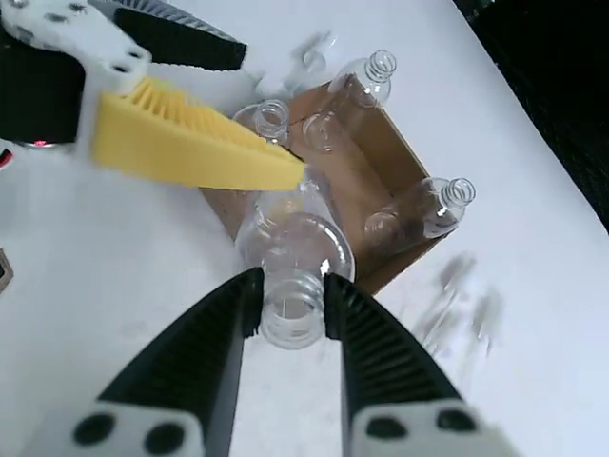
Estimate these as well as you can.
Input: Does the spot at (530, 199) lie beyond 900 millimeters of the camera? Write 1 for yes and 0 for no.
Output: 0
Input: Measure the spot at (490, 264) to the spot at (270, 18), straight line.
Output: 328 millimeters
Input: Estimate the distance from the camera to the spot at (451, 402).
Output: 81 millimeters
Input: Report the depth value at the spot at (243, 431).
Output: 301 millimeters
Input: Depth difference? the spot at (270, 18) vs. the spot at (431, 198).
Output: 142 millimeters
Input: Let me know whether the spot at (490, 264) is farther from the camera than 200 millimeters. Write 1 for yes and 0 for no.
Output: 1
